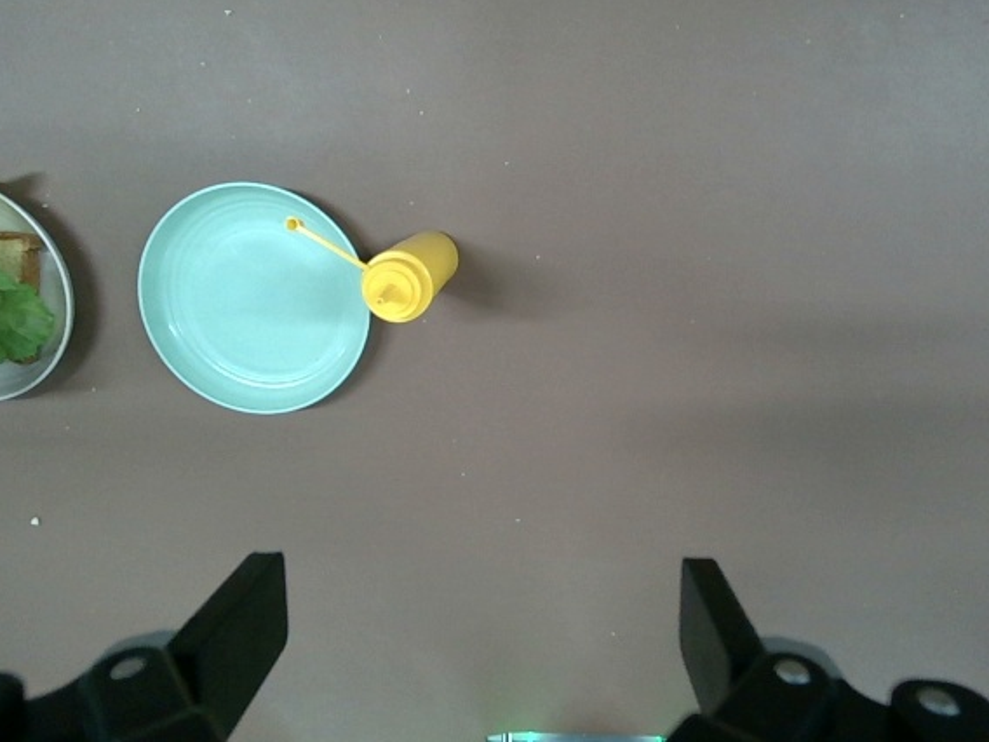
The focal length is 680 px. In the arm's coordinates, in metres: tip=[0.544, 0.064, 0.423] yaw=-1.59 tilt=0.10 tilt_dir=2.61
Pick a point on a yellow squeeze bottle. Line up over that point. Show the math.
Yellow squeeze bottle: pixel (410, 276)
Going straight down, the gripper lands at: (538, 298)
Gap right in the picture ≈ -0.077 m
Gap up in the picture ≈ 0.040 m
Picture right, in the arm's axes = (cos(yaw), sin(yaw)) = (cos(-1.59), sin(-1.59)) = (-0.019, -1.000)
Picture up, in the arm's axes = (-sin(yaw), cos(yaw)) = (1.000, -0.019)
Move = gap right × picture right + gap up × picture up = -0.077 × (-0.019, -1.000) + 0.040 × (1.000, -0.019) = (0.041, 0.076) m
Target = tip + move = (0.544, 0.064) + (0.041, 0.076) = (0.585, 0.140) m
Length of the move = √(0.041² + 0.076²) = 0.086 m
Lined up to begin with (within 0.02 m)? 0.086 ≥ 0.02, so no
